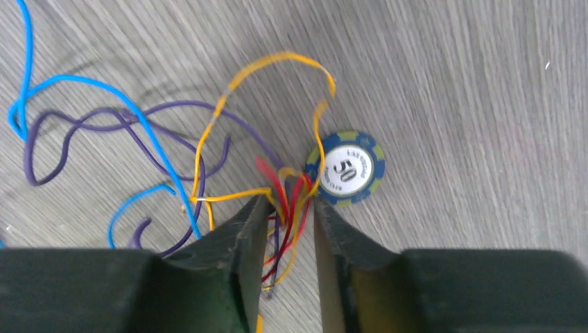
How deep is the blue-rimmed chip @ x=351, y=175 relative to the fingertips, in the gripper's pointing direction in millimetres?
11 mm
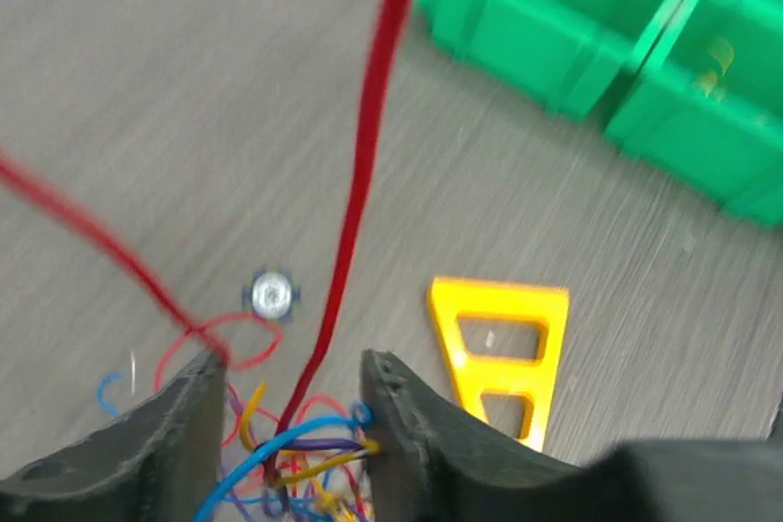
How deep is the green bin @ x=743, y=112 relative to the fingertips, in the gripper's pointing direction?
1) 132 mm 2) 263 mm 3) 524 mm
2
